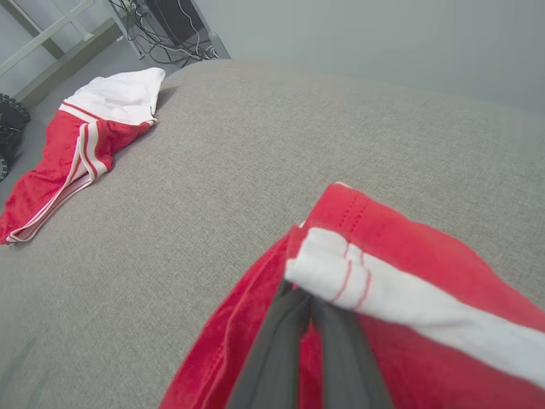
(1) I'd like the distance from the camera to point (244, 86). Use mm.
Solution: Roughly 366 millimeters from the viewpoint.
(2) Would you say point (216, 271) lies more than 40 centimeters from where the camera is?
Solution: no
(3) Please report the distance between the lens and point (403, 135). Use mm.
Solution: Estimated at 227 millimeters.
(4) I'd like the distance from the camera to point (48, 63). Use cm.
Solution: 187.2 centimeters.
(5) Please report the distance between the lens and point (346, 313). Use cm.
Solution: 7.1 centimeters, roughly.
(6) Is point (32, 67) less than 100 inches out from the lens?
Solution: yes
